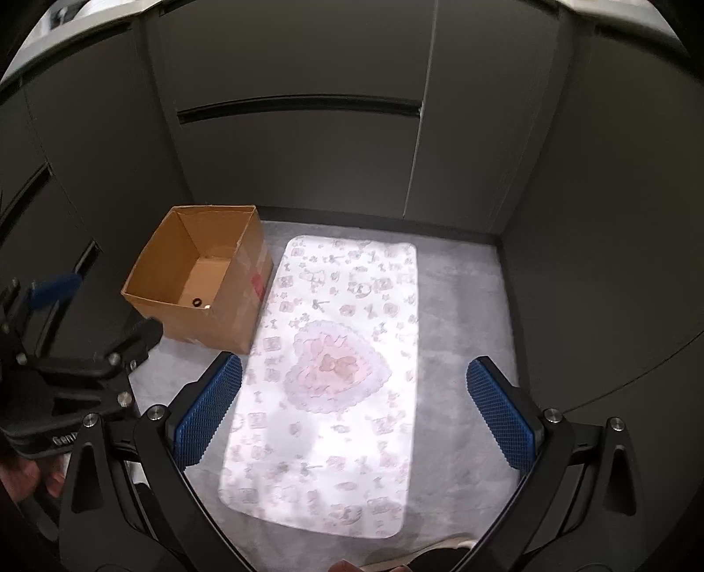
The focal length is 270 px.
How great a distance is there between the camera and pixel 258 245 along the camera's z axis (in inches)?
25.22

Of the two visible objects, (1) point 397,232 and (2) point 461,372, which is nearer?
(2) point 461,372

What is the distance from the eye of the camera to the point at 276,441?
1.793ft

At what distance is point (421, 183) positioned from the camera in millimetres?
660

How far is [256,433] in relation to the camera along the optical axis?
569mm

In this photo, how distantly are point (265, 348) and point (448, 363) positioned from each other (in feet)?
1.502

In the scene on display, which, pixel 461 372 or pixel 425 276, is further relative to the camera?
pixel 425 276

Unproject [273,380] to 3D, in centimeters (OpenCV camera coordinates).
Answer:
(-18.8, 23.1, 64.5)

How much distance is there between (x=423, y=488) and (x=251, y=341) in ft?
1.740

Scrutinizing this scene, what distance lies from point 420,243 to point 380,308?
0.250 m

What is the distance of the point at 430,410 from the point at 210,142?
0.895 meters

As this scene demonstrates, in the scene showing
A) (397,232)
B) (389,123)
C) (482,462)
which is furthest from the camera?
(397,232)

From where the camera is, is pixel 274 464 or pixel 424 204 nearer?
pixel 274 464

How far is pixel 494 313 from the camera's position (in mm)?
592

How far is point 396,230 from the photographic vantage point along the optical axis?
84.0 cm

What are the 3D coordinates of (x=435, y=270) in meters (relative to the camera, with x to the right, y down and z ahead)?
(0.241, -0.051, 0.721)

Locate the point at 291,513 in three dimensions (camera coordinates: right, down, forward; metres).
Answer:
(-0.122, 0.485, 0.430)

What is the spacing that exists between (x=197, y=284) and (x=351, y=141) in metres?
0.602

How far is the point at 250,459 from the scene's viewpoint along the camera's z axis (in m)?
0.529

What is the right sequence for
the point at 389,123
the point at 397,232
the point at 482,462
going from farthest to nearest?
the point at 397,232 → the point at 389,123 → the point at 482,462

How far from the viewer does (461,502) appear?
367 millimetres

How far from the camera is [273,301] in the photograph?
753mm

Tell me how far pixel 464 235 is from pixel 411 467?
2.128 feet
